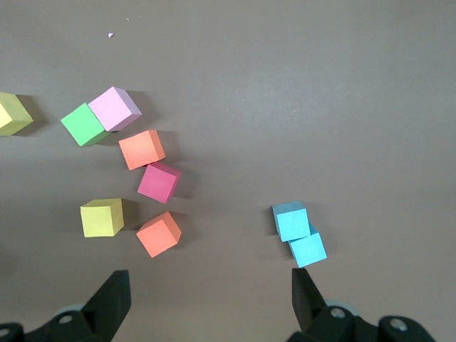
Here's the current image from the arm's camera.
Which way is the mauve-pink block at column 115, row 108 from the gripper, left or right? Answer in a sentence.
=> In this image, the mauve-pink block at column 115, row 108 sits on the gripper's left.
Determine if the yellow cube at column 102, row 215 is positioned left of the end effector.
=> yes
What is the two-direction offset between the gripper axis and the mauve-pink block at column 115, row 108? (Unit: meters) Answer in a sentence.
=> To center the mauve-pink block at column 115, row 108 on the tool axis, the gripper moves 0.197 m to the left and 0.136 m up.
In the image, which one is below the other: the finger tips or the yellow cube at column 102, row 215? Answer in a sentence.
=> In the image, the finger tips are below the yellow cube at column 102, row 215.
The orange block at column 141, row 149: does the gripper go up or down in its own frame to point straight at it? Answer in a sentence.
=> For pointing at the orange block at column 141, row 149, the required vertical shift in the tool frame is up.
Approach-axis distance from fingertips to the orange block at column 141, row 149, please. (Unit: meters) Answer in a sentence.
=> The approach depth from the fingertips to the orange block at column 141, row 149 is about 0.366 m.
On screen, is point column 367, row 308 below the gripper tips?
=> Yes.
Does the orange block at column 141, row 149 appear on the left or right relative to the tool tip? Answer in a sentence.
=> The side of the gripper that the orange block at column 141, row 149 is on is the left.
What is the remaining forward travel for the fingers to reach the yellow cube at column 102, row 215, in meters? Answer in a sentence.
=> In the gripper's forward direction, the gap from the tips to the yellow cube at column 102, row 215 measures 0.372 m.
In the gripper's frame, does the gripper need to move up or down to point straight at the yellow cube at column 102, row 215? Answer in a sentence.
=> To aim directly at the yellow cube at column 102, row 215, the end effector must shift, in its own frame, down.
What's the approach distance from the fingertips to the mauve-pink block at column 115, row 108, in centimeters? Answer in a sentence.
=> The approach-axis offset between the TCP and the mauve-pink block at column 115, row 108 is 36.1 cm.
